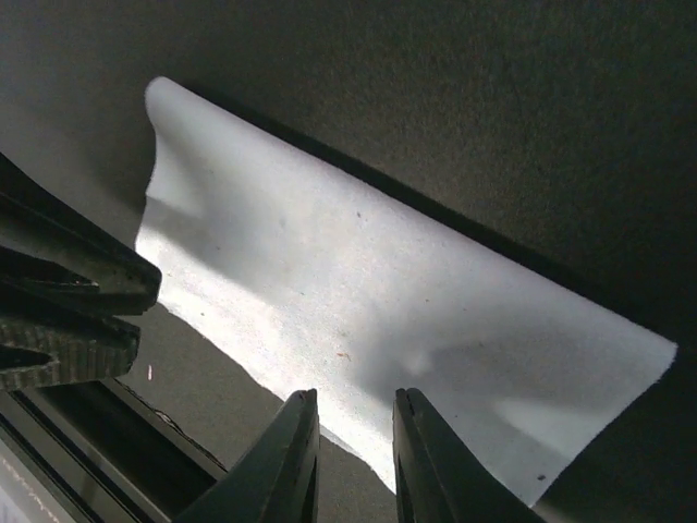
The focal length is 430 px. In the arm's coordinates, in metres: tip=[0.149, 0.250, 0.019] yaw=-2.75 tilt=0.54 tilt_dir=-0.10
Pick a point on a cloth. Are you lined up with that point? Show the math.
Cloth: pixel (334, 291)
Spot straight below the gripper: (383, 383)
Gap right in the image ≈ -0.013 m
Gap up in the image ≈ 0.023 m
Image right, in the arm's axes = (cos(yaw), sin(yaw)) = (cos(-2.75), sin(-2.75)) = (-0.924, -0.382)
Image up, in the arm's axes = (-sin(yaw), cos(yaw)) = (0.382, -0.924)
Move = gap right × image right + gap up × image up = -0.013 × (-0.924, -0.382) + 0.023 × (0.382, -0.924) = (0.021, -0.016) m
New position = tip + move = (0.149, 0.250) + (0.021, -0.016) = (0.170, 0.234) m
Distance to move = √(0.021² + (-0.016)²) = 0.026 m
Lined up (within 0.02 m)? 0.026 ≥ 0.02, so no
